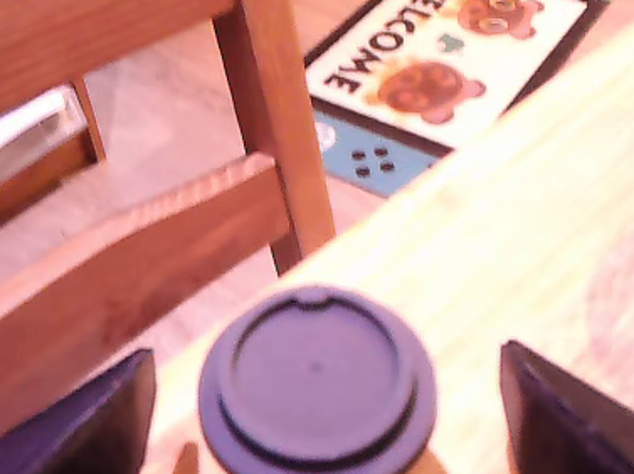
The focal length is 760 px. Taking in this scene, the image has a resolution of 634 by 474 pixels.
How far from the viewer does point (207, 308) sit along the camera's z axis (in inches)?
43.06

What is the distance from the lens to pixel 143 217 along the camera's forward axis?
0.355 meters

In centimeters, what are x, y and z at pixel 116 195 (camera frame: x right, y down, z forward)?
(-33.1, -6.8, 124.5)

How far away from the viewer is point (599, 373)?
0.161m

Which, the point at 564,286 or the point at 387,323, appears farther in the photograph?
the point at 564,286

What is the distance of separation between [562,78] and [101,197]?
1097 mm

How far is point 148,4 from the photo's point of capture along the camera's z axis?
0.309 metres

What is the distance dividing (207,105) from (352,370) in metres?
1.326

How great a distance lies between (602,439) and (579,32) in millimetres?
1566

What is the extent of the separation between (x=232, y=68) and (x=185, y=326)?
0.748 metres

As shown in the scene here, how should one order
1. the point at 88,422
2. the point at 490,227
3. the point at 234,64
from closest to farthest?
the point at 88,422, the point at 490,227, the point at 234,64

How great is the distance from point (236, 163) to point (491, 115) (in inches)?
40.81

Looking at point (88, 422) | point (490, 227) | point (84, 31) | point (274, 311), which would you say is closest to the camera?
point (88, 422)

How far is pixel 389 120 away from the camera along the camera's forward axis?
53.16 inches

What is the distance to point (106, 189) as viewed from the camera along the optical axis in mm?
1254

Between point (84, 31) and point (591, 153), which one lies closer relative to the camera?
point (591, 153)

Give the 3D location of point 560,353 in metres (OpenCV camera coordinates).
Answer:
(0.052, 0.025, 0.165)

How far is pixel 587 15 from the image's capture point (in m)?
1.555

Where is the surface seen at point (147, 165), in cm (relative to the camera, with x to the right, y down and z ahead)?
(-29.2, -12.3, 129.0)

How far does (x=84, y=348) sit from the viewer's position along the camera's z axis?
13.80 inches

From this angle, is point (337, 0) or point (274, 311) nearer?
point (274, 311)

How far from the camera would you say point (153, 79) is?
145.5 centimetres

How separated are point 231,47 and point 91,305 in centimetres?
13.7
